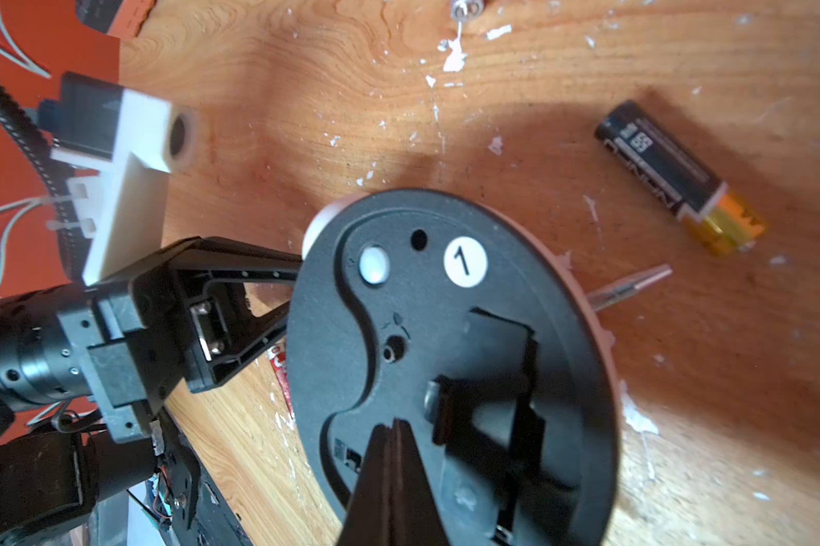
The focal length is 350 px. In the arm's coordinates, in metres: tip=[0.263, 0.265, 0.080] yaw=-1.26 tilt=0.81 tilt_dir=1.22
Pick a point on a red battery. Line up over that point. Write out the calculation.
Red battery: at (463, 8)
Spot straight below the gripper: (495, 374)
Error right in the image ~ -0.010 m
Error up in the image ~ 0.142 m
Image right, in the arm's axes = (cos(yaw), sin(yaw)) = (cos(-1.26), sin(-1.26)) = (0.306, -0.952)
Image up, in the arm's axes = (-sin(yaw), cos(yaw)) = (0.952, 0.306)
Move = error right * image right + error up * image up = -0.010 * (0.306, -0.952) + 0.142 * (0.952, 0.306) = (0.132, 0.053) m
Target = tip + move = (0.263, 0.265) + (0.132, 0.053) = (0.395, 0.318) m
Length of the move = sqrt(0.132**2 + 0.053**2) = 0.142 m
Lined up already (within 0.02 m)? 0.142 >= 0.02, so no
